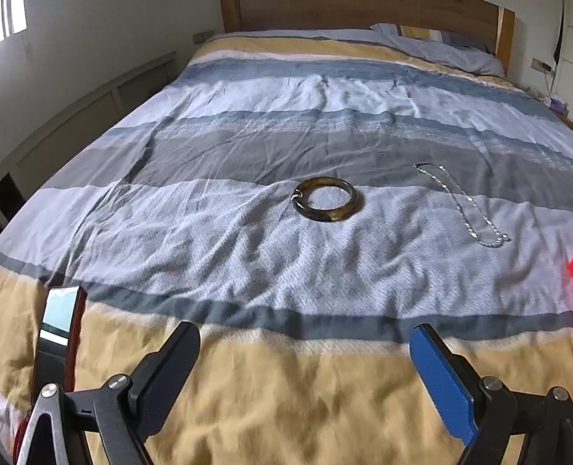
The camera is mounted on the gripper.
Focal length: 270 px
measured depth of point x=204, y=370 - 19.2 centimetres
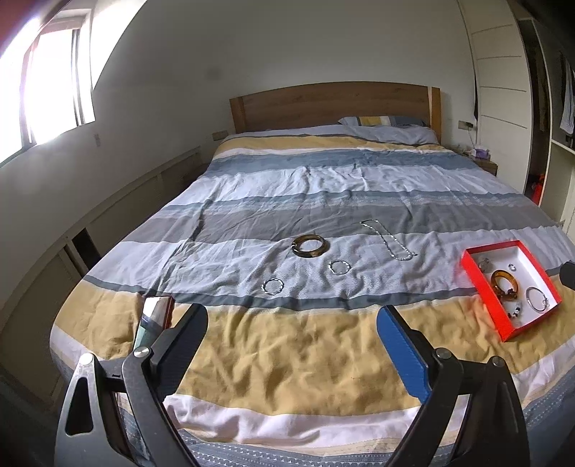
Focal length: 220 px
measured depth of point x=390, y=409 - 19.5 centimetres
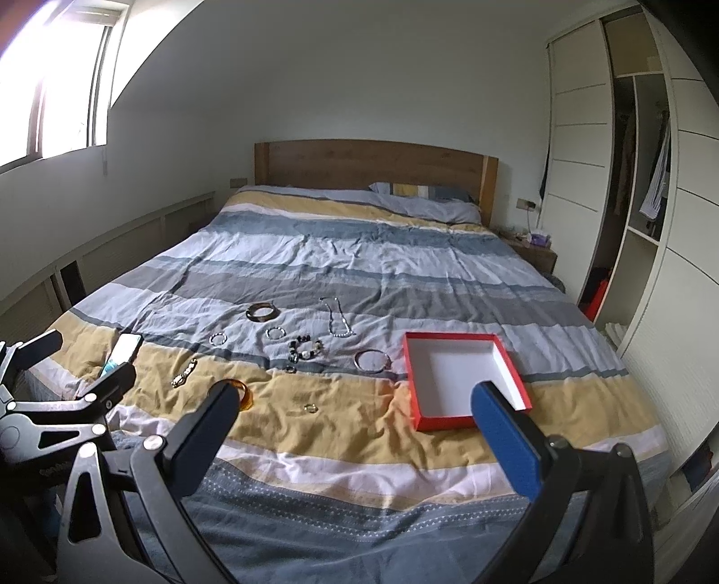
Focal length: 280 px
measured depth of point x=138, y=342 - 49.4 centimetres
